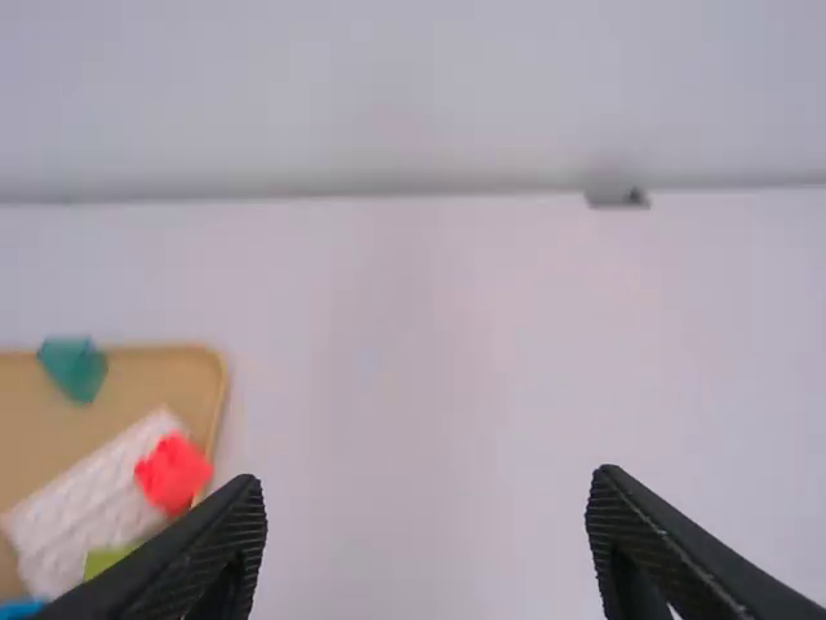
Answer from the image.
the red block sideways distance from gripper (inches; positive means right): -5.5
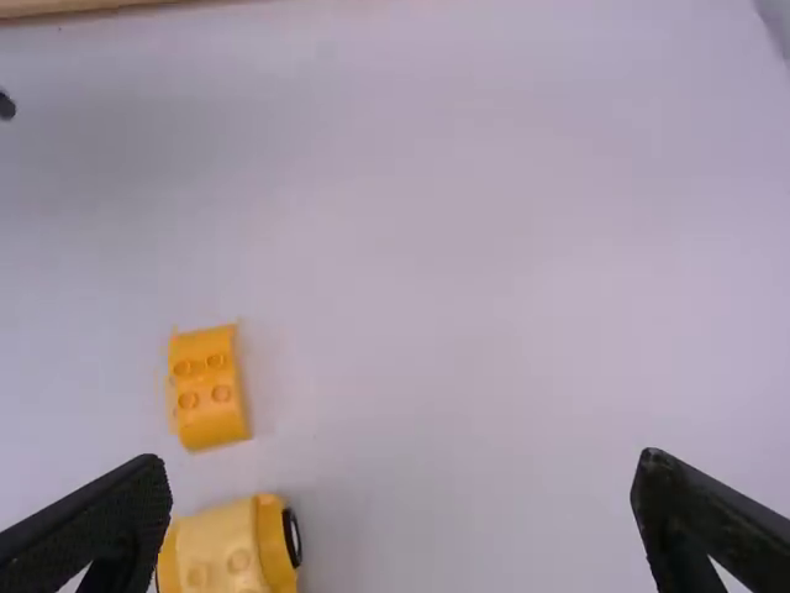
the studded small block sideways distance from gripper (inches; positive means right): -3.7
